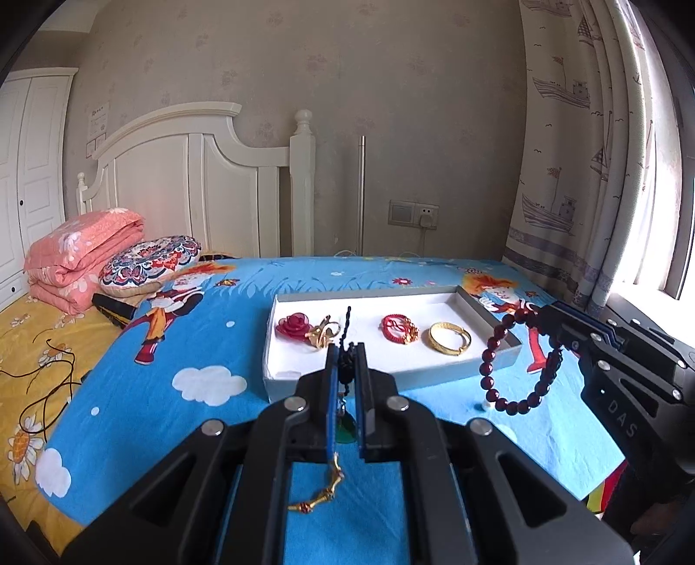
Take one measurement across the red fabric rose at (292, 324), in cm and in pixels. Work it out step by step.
True size ≈ 3.8 cm
Edge pixels: (280, 319), (308, 330)
Size in the image = √((308 − 280)² + (330 − 319)²) = 30 px
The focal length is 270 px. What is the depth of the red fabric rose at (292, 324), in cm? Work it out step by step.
Depth = focal length × true size ÷ size in the image = 270 × 3.8 ÷ 30 = 34.2 cm
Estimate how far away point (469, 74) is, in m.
0.659
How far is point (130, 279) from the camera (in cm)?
55.5
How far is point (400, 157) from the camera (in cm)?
82.3
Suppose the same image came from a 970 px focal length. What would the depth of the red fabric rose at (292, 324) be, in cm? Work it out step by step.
Depth = focal length × true size ÷ size in the image = 970 × 3.8 ÷ 30 = 122.9 cm
